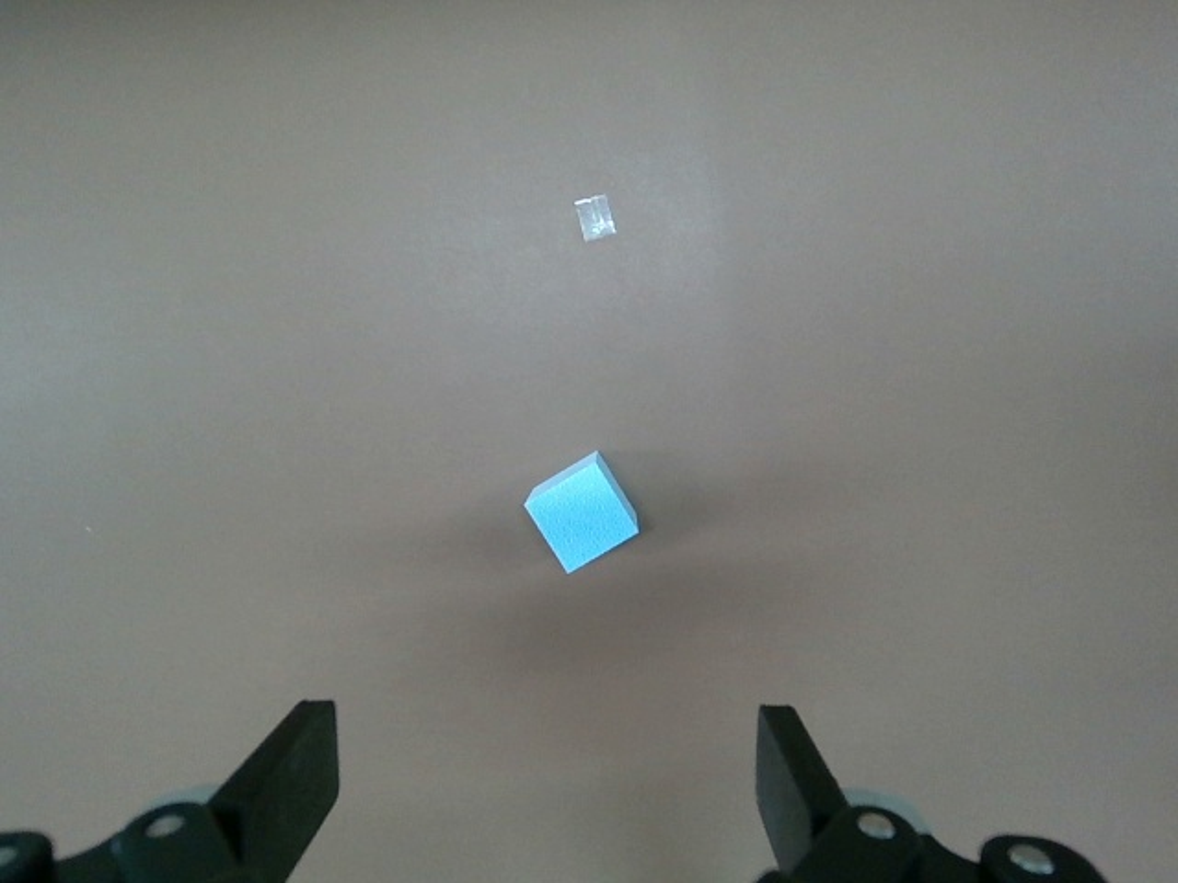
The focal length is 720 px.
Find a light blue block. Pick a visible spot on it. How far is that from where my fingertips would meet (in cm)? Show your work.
Where the fingertips would meet: pixel (549, 719), depth ≈ 16.4 cm
Light blue block: pixel (582, 514), depth ≈ 50.7 cm
Forward = object depth − fingertip depth = 50.7 − 16.4 = 34.3 cm
Right of the fingertips ≈ 0.2 cm
Down from the fingertips ≈ -1.6 cm
Straight-line distance = √(forward² + right² + down²) = √(34.3² + 0.2² + (-1.6)²) = 34.3 cm
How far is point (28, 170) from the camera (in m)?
0.529
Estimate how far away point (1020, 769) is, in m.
0.596
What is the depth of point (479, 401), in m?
0.553
